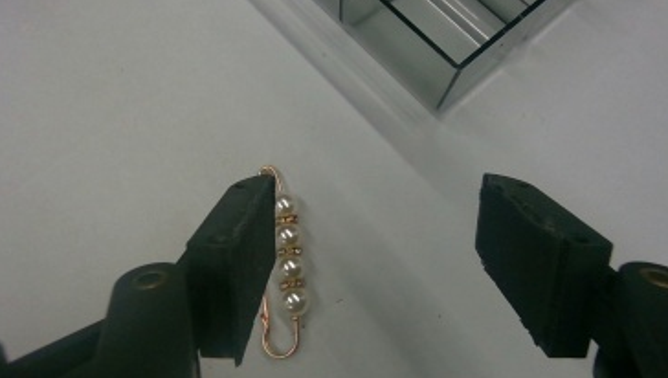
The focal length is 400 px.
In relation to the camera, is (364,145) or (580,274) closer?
(580,274)

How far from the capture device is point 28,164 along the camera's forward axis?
0.571 feet

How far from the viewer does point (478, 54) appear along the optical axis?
0.141 m

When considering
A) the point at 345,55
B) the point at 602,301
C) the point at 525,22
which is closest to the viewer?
the point at 602,301

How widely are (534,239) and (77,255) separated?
0.552 ft

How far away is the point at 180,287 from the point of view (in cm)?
6.4

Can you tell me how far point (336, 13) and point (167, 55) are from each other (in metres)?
0.085

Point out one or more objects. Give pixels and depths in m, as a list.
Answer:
- pearl pin (287,257): 0.164 m

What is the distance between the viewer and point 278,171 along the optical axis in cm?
17.6

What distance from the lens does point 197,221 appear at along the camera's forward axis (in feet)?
0.551

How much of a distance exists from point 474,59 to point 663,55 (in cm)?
12.7

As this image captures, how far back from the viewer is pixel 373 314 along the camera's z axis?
0.526 feet

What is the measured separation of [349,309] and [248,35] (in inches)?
5.37

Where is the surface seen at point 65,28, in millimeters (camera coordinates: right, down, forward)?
(-131, -79, 194)

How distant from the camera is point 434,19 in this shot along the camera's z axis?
19.5 cm

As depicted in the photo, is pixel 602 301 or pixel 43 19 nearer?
pixel 602 301

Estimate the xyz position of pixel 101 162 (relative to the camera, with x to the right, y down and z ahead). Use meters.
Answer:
(-0.101, -0.012, 0.175)

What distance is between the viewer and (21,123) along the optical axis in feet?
0.587
